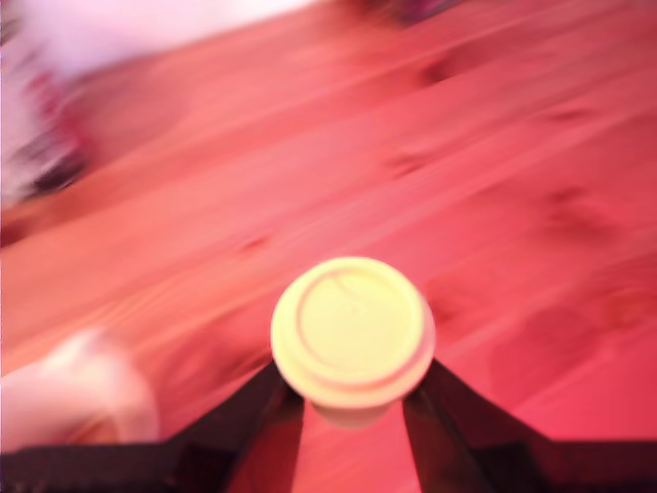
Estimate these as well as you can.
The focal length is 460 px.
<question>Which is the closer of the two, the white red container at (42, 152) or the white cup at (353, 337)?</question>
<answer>white cup</answer>
